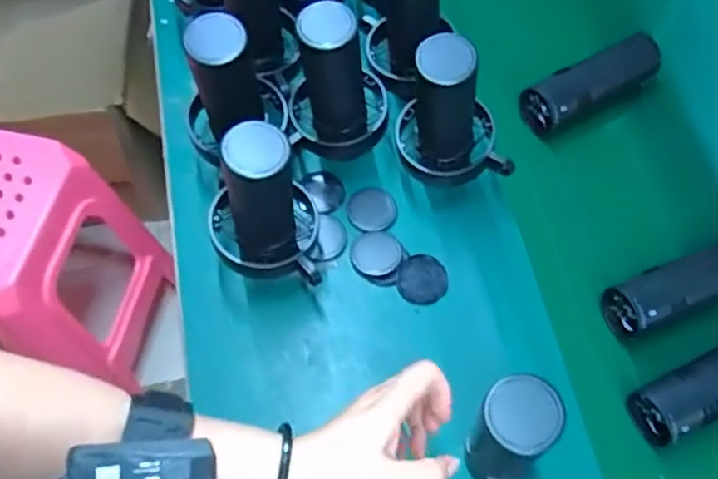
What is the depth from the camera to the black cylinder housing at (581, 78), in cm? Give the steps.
Edges: (522, 119), (659, 48)
Actual span across the line of sight ≈ 17.4 cm
Span in pixels = √((659 - 522)² + (119 - 48)²) = 154 px
Focal length ≈ 640 px
Distance = focal length × actual span / span in pixels = 640 × 17.4 / 154 = 72.3 cm
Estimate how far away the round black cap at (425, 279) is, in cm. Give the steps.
Edges: (395, 281), (448, 281)
Actual span across the line of sight ≈ 5.3 cm
Span in pixels = 448 - 395 = 53 px
Distance = focal length × actual span / span in pixels = 640 × 5.3 / 53 = 64.0 cm
